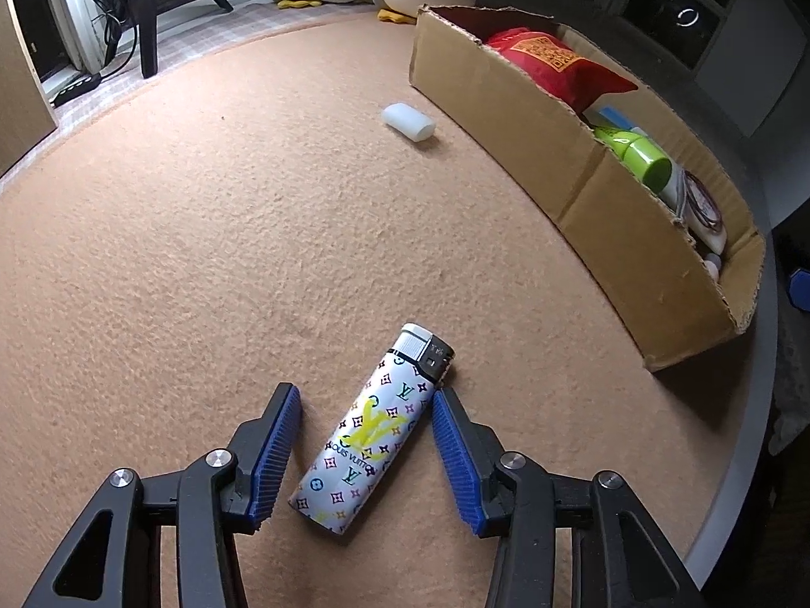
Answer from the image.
How broad is the white patterned lighter? A rough figure will do.

About 1 in.

In terms of distance to the camera, which is greater: the white patterned lighter or the small white block?

The small white block.

Depth to the cardboard box, please. A rough figure will do.

About 6 in.

